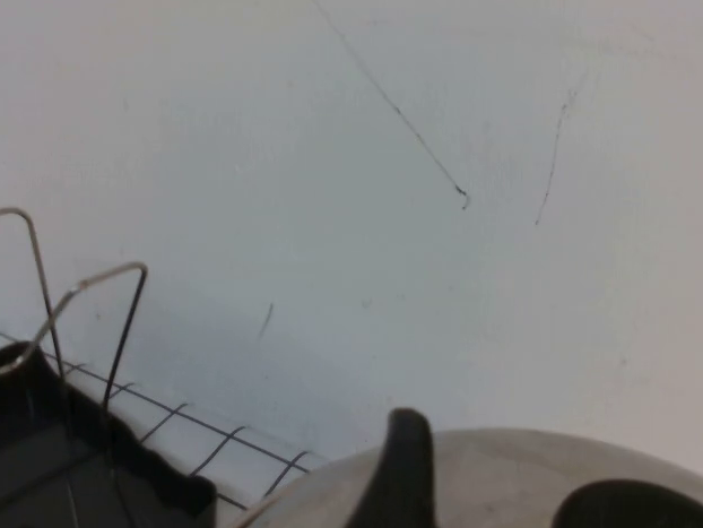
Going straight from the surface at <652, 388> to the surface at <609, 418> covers 3 cm.
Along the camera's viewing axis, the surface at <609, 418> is 33 cm out.
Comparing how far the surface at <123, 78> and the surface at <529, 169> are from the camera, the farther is the surface at <123, 78>.
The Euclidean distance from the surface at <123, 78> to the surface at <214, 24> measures 7 cm.
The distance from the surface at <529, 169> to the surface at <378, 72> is 8 cm.
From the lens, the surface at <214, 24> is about 34 cm away.
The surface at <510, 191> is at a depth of 31 cm.
